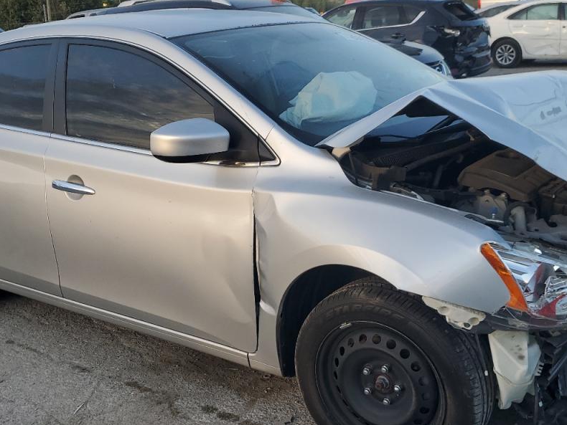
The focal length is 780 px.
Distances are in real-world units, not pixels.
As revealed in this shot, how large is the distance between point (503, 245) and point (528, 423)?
0.99 metres

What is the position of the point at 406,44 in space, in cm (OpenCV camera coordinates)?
(178, -243, 1130)

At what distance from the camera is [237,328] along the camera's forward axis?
3337 mm

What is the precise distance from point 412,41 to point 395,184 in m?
11.0

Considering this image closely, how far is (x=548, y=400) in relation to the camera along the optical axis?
120 inches

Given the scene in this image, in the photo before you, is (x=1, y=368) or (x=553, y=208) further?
(x=1, y=368)

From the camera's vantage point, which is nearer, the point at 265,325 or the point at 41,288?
the point at 265,325

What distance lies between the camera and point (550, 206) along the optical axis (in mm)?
3136

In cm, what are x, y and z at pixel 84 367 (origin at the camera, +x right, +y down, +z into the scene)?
(-107, 83, 412)

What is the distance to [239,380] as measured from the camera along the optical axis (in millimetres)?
3872

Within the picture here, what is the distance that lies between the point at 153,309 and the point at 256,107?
1.07 metres

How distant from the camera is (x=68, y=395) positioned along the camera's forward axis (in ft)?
12.5

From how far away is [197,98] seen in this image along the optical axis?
135 inches

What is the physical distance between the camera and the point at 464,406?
275 cm

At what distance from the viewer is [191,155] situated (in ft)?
10.2

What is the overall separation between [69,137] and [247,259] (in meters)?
1.26

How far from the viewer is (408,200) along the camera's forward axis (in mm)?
2930

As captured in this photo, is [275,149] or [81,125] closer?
[275,149]

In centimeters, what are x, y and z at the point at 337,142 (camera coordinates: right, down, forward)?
(21, -28, 309)

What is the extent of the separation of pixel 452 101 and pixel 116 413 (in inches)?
81.9

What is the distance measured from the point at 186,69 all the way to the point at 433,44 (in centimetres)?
1086
